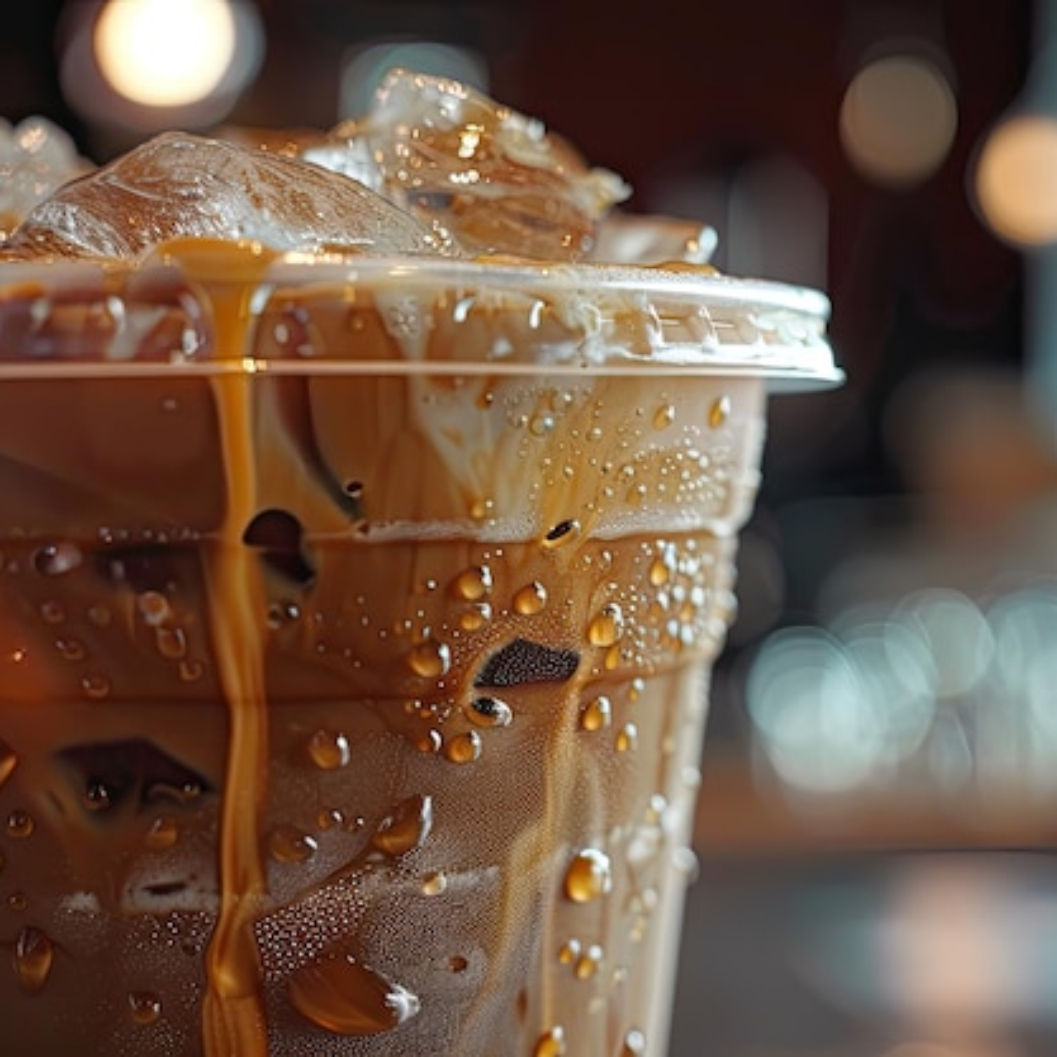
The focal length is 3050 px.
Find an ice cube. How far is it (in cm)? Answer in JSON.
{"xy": [219, 204], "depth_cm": 23.6}
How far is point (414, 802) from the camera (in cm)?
23.2
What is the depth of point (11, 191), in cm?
24.8
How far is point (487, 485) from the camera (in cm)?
23.2
